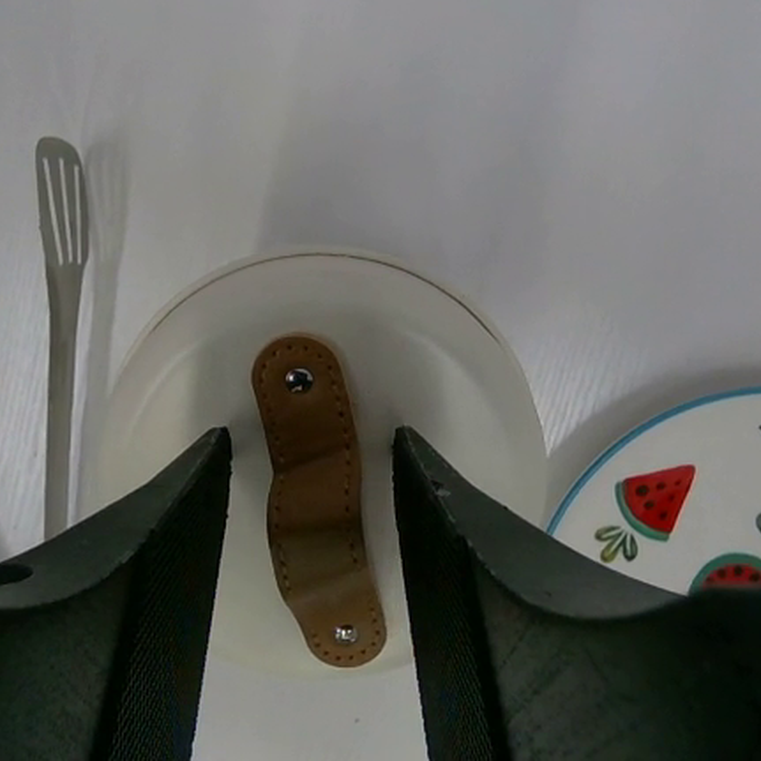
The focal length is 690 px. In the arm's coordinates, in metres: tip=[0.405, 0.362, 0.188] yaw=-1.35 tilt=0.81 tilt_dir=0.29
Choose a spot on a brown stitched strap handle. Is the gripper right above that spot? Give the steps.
Brown stitched strap handle: pixel (315, 530)
Going straight down, the gripper lands at: (307, 437)
Error right in the image ≈ 0.002 m
Error up in the image ≈ -0.019 m
Image right, in the arm's axes = (cos(yaw), sin(yaw)) = (cos(-1.35), sin(-1.35)) = (0.219, -0.976)
Image up, in the arm's axes = (-sin(yaw), cos(yaw)) = (0.976, 0.219)
Move = error right * image right + error up * image up = 0.002 * (0.219, -0.976) + (-0.019) * (0.976, 0.219) = (-0.018, -0.006) m
Target = tip + move = (0.405, 0.362) + (-0.018, -0.006) = (0.387, 0.356) m
Distance to move = sqrt((-0.018)^2 + (-0.006)^2) = 0.019 m
Lined up (within 0.02 m)? 0.019 < 0.02, so yes
